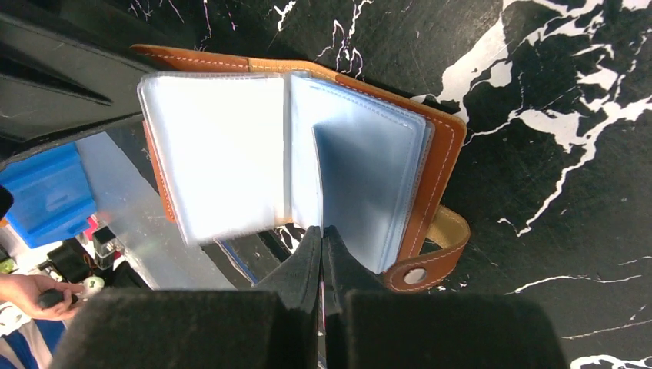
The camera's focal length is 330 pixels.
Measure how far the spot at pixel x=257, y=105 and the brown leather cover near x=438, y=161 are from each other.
3.4 inches.

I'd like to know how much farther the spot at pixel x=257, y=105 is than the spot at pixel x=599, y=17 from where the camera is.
2.7 inches.

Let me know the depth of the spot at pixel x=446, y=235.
5.7 inches.

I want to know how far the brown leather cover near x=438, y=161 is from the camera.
5.0 inches.

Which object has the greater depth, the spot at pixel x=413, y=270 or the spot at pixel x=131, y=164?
The spot at pixel x=131, y=164.

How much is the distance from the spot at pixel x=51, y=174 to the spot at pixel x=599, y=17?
23.4 inches.

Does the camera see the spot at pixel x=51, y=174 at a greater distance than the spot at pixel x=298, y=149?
Yep.

